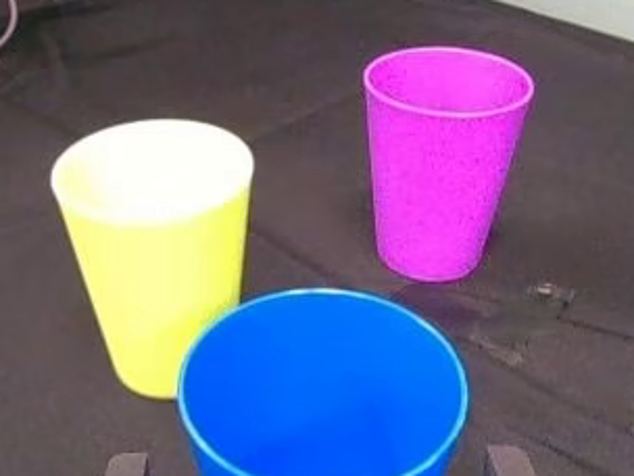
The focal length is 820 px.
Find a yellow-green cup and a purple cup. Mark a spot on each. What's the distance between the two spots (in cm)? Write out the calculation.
Yellow-green cup: at (153, 193), depth ≈ 29.1 cm
Purple cup: at (426, 207), depth ≈ 31.5 cm
Gap in the image plane ≈ 10.1 cm
Depth gap = 31.5 - 29.1 = 2.4 cm
Total distance = √(gap in the image plane² + depth gap²) = √(10.1² + 2.4²) = 10.4 cm
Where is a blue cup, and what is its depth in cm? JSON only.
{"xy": [324, 399], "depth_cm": 22.3}
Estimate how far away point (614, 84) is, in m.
0.496
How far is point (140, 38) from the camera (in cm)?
57.0
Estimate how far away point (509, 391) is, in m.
0.288
